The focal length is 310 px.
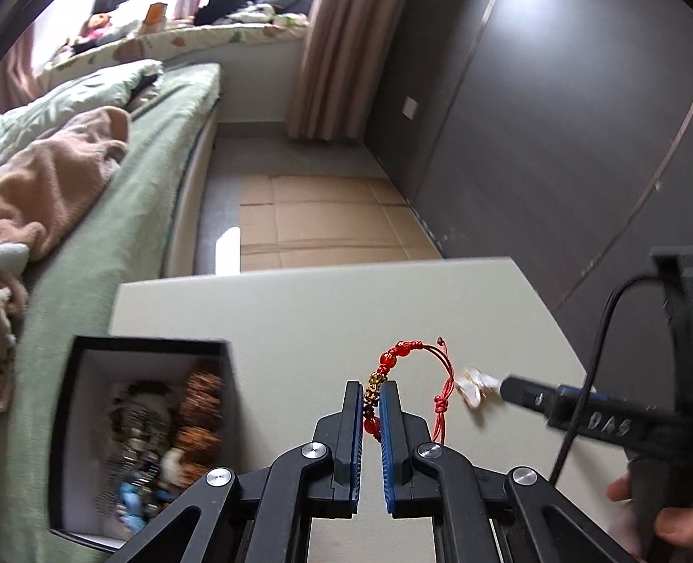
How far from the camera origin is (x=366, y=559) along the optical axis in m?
0.125

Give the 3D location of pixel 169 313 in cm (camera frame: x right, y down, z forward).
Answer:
(-14.3, 2.2, 21.7)

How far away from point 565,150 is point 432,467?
773 mm

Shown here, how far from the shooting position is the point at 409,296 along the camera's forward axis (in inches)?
10.93

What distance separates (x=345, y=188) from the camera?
1.262 m

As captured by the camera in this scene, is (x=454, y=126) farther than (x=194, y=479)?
Yes

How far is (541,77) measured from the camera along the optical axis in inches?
21.70

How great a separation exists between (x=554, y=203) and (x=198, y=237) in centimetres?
102.2

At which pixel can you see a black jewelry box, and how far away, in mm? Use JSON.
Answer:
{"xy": [146, 348], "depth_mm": 143}

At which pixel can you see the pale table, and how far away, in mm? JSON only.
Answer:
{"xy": [306, 313], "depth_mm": 244}

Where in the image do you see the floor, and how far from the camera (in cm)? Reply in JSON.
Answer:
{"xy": [299, 156], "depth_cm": 141.0}

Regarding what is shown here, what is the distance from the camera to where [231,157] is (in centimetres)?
131.1

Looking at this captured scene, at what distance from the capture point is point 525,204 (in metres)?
0.689

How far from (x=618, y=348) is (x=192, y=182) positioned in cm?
107.1

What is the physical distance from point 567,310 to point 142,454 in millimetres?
775

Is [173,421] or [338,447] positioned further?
[173,421]

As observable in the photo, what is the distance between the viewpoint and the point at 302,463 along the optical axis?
66 mm

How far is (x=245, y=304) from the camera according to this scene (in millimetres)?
239

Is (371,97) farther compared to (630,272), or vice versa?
(371,97)

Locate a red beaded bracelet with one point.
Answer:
(407,363)

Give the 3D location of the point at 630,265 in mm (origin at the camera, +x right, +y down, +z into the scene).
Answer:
(559, -50, 418)
